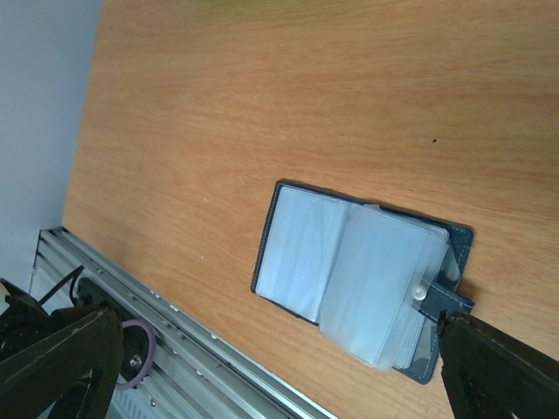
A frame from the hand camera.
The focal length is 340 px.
Does a leftward nudge carry the wallet away from the centre or toward the centre of the image? toward the centre
If the wrist turned the camera toward the wallet, would it be turning right or left? right
